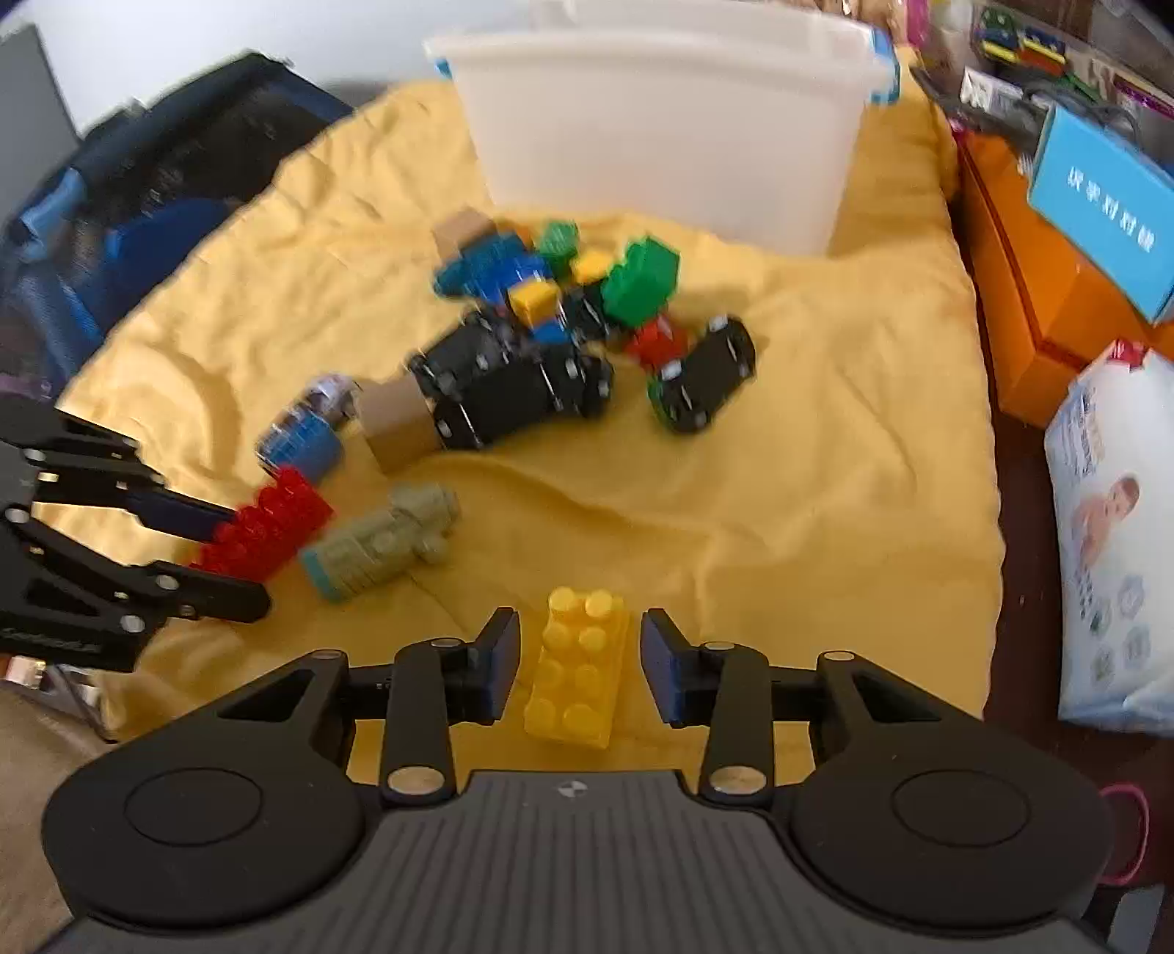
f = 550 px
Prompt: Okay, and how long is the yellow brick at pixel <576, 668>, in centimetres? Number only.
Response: 4.8

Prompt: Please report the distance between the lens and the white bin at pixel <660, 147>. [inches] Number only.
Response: 10.2

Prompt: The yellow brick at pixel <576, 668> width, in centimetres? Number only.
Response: 2.6

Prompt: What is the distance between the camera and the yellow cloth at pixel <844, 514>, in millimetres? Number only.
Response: 191

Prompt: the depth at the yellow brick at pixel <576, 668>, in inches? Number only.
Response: 6.2

